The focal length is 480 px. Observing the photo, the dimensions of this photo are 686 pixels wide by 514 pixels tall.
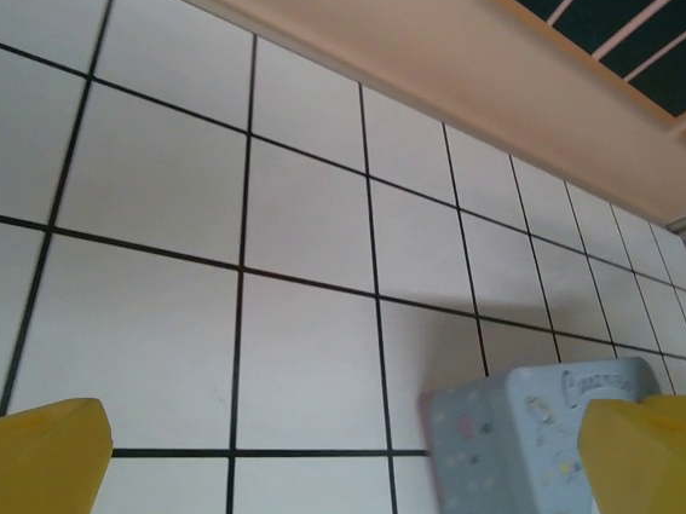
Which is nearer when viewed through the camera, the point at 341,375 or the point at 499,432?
the point at 499,432

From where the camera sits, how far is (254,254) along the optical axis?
288 millimetres

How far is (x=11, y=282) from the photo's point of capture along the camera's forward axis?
0.693 ft

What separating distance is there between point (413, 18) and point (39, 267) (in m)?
0.343

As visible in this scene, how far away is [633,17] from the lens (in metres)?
0.415

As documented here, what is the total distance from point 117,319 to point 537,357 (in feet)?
1.082

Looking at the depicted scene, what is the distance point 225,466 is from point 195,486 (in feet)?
0.054

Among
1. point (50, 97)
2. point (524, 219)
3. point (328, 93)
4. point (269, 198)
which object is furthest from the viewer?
point (524, 219)

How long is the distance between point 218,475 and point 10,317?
0.119 meters

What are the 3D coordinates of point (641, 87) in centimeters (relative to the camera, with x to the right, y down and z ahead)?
(31.1, -17.6, 49.3)

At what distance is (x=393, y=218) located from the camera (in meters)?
0.371

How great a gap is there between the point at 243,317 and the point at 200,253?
44mm

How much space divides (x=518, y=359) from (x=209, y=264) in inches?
10.31

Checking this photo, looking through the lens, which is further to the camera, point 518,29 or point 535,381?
point 518,29

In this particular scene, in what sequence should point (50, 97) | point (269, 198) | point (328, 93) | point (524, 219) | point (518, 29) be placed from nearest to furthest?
point (50, 97) → point (269, 198) → point (328, 93) → point (518, 29) → point (524, 219)

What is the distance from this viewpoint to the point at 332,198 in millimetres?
343

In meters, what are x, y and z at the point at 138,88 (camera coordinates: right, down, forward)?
(-0.125, -0.103, 0.287)

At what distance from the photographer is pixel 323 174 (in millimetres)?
348

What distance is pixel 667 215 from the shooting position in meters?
0.729

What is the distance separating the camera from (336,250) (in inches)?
12.86

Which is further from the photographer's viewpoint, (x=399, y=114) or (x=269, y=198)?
(x=399, y=114)

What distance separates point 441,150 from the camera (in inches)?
17.53

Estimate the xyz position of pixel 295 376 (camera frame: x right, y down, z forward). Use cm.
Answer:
(-2.7, 6.8, 27.3)
